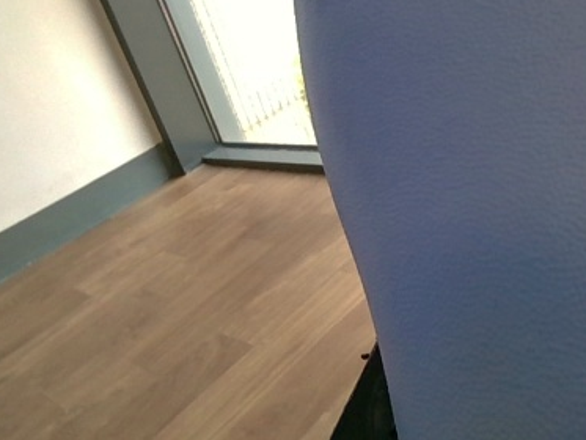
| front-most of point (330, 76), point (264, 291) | point (330, 76) |
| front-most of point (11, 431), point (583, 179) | point (583, 179) |
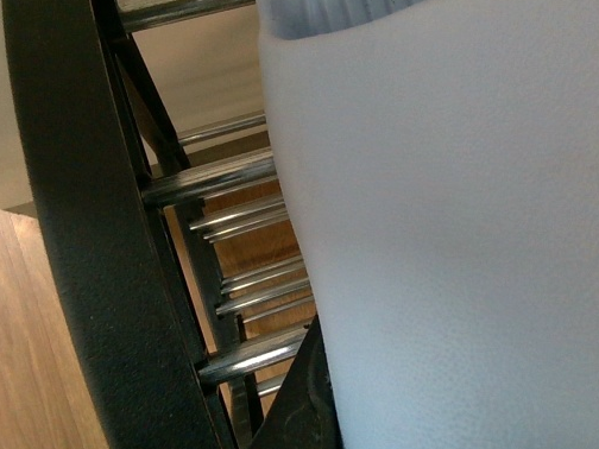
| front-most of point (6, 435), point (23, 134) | point (23, 134) |
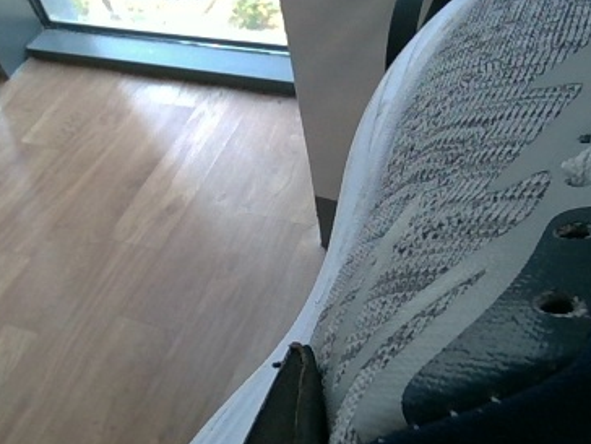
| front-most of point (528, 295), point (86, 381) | point (528, 295) |
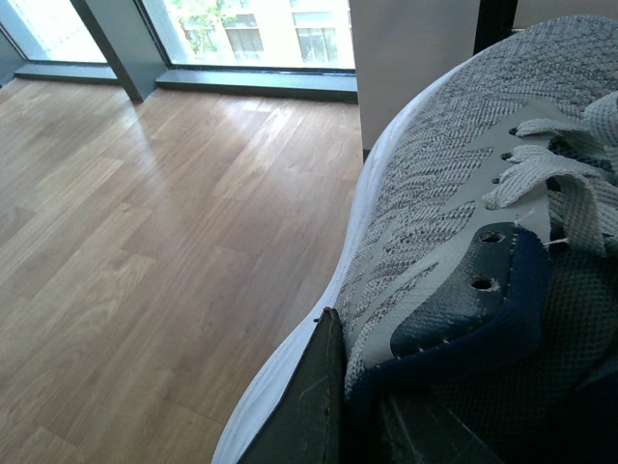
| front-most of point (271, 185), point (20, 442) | point (20, 442) |
